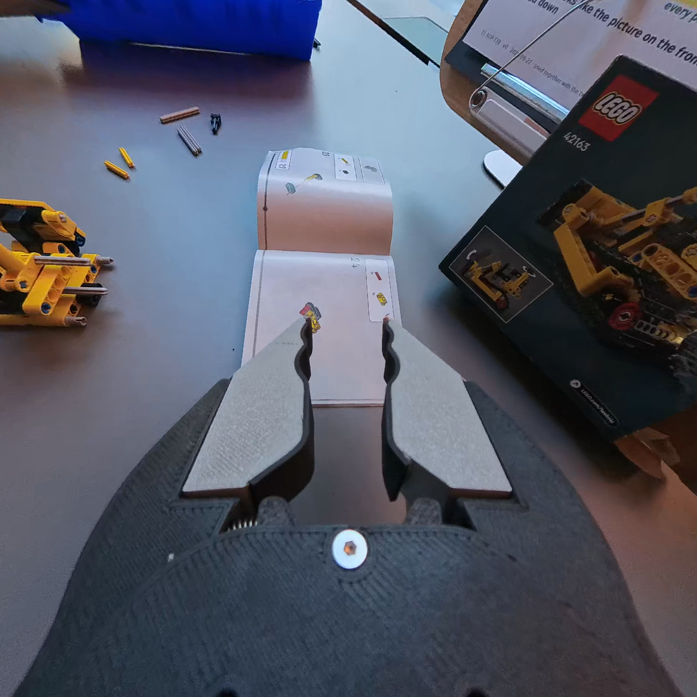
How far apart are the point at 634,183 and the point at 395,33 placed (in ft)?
1.752

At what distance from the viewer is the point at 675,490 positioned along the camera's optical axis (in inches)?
6.74

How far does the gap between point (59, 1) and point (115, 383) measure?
0.399 m

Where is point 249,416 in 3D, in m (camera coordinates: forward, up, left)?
(0.080, -0.019, 0.027)

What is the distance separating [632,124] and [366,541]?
0.200 metres

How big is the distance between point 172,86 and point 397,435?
0.432m

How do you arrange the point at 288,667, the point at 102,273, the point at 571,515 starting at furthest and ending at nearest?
1. the point at 102,273
2. the point at 571,515
3. the point at 288,667

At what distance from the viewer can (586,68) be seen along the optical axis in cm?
18.8

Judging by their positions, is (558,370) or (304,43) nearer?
(558,370)

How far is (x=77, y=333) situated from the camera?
17.4 centimetres

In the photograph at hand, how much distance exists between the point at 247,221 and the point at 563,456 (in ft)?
0.891

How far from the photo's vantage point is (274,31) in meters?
0.327

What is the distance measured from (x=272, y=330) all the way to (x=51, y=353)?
12.3cm

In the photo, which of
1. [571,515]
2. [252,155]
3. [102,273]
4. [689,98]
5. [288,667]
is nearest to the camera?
[288,667]

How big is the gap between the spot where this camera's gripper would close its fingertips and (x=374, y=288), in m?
0.065

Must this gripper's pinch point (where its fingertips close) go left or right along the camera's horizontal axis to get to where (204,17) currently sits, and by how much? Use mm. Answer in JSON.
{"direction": "left", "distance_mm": 150}

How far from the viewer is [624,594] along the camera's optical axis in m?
0.049

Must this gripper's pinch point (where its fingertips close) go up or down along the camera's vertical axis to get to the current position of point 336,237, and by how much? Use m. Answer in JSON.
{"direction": "up", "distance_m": 0.070}

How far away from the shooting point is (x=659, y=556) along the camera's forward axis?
0.504 feet

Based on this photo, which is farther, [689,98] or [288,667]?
[689,98]

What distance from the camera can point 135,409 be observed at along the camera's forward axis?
0.519 ft

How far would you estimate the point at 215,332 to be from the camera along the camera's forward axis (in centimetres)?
18.5

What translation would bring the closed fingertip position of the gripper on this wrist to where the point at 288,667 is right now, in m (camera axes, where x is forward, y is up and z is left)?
(-0.115, -0.056, 0.007)

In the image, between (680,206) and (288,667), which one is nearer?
(288,667)

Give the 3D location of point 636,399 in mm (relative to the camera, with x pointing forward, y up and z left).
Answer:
(146, -25, -144)

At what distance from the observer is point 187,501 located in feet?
0.200

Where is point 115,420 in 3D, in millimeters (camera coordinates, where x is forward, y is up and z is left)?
(155, -38, 123)
